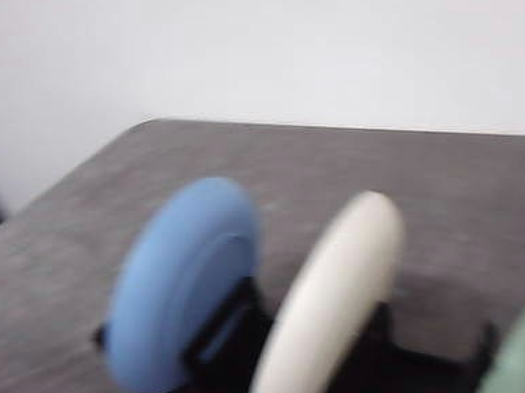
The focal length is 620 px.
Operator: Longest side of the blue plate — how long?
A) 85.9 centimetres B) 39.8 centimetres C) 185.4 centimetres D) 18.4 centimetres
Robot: D
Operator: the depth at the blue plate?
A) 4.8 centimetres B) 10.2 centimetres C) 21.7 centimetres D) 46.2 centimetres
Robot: D
